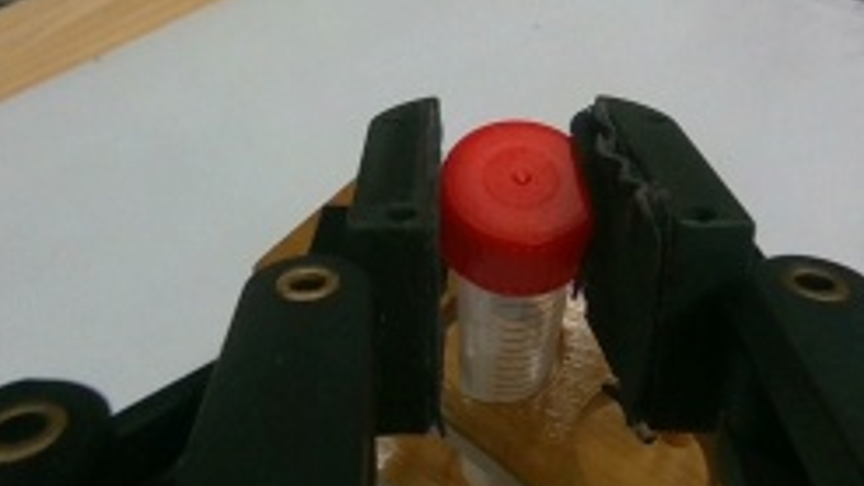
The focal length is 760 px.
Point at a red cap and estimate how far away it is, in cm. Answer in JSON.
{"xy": [519, 225], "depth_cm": 8.4}
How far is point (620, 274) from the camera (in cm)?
8.0
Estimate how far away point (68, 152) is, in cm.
28.4
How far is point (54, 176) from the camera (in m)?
0.276
